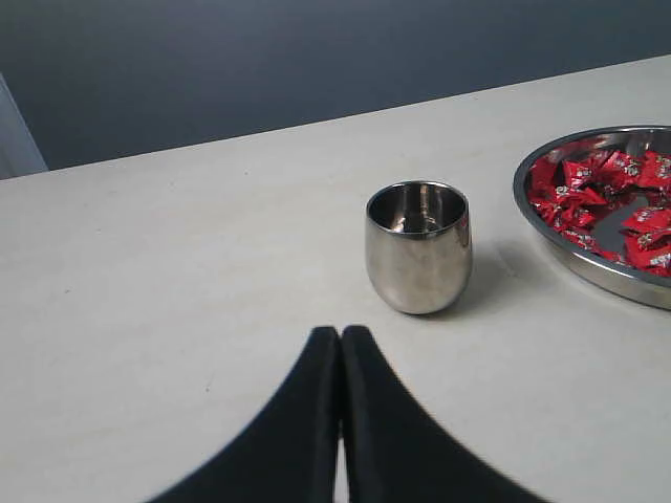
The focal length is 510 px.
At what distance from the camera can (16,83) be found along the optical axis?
2.805 feet

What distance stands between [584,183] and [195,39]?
2.160 feet

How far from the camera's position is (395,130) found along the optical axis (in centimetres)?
67.2

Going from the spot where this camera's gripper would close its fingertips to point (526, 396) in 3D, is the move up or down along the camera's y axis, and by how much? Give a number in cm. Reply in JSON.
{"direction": "down", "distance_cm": 7.1}

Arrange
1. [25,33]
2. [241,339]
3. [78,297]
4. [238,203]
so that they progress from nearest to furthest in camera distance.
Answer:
[241,339] → [78,297] → [238,203] → [25,33]

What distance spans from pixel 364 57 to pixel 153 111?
15.22 inches

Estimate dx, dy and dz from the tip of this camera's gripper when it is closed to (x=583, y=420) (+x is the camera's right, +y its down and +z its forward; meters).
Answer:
(0.142, 0.079, 0.181)

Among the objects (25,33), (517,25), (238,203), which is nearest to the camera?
(238,203)

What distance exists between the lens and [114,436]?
0.325 metres

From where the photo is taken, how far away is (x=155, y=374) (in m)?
0.365

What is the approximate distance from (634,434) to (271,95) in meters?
0.788

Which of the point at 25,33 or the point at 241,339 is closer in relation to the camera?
the point at 241,339

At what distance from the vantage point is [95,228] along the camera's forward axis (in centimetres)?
54.4

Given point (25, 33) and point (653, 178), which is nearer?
point (653, 178)

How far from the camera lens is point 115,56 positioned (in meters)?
0.856

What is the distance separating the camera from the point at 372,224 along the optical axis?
0.358 metres

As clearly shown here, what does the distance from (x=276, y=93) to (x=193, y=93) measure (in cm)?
14.5

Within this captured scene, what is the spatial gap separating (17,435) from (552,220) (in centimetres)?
42.1

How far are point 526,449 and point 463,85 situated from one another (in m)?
0.827

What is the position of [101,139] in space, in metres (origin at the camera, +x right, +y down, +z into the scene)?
(-0.417, -0.159, 0.933)

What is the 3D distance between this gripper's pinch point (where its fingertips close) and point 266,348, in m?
0.266

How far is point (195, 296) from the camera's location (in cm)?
43.4

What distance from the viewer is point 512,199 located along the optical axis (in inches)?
19.88

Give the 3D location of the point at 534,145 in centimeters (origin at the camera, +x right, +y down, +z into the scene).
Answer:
(22.8, -9.5, 59.1)

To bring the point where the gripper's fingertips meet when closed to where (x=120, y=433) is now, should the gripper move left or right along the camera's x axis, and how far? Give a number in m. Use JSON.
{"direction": "left", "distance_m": 0.136}

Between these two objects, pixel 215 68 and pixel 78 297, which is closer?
pixel 78 297

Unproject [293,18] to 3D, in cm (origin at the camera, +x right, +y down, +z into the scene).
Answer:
(-6.8, -35.1, 86.7)
